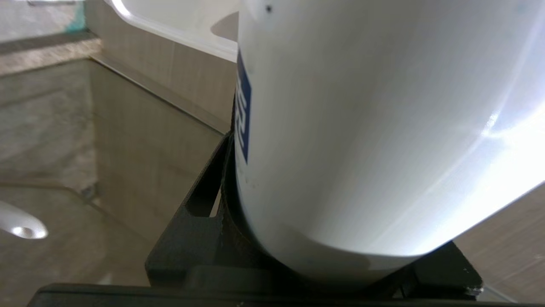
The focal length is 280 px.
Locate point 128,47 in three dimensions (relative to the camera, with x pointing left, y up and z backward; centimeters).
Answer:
(33.6, 24.4, -62.9)

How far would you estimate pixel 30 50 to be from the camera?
57.1 centimetres

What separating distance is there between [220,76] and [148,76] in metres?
0.207

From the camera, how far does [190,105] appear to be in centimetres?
62.9

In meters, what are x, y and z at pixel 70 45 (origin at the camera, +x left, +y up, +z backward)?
(0.467, 0.247, -0.623)

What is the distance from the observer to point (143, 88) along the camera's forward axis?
0.652 meters

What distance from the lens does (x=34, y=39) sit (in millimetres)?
587

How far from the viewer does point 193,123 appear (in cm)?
63.0

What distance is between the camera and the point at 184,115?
634 mm

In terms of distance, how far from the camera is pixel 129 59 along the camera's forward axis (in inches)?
25.45

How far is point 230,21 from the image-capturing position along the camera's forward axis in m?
0.240

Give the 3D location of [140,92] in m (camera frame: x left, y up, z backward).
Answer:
(0.318, 0.146, -0.652)

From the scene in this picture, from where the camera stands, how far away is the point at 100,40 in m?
0.656
